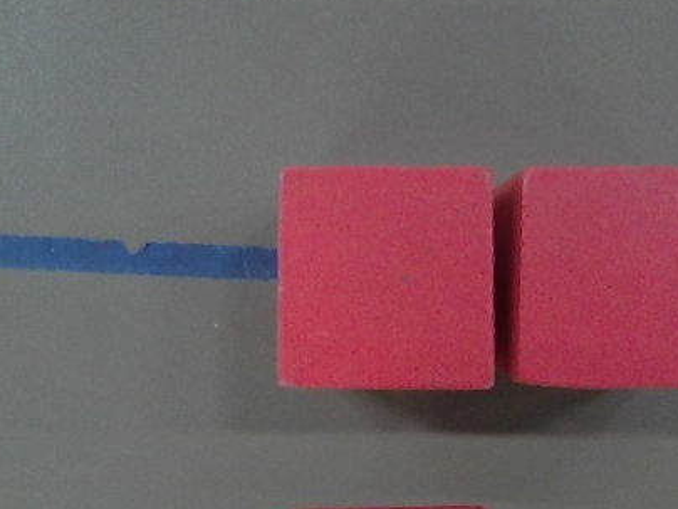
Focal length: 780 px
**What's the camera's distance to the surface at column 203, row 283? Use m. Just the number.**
0.231

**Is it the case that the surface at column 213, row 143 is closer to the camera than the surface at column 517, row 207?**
no

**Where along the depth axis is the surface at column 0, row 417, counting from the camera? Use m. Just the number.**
0.232

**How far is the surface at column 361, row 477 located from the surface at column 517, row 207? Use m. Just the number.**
0.095

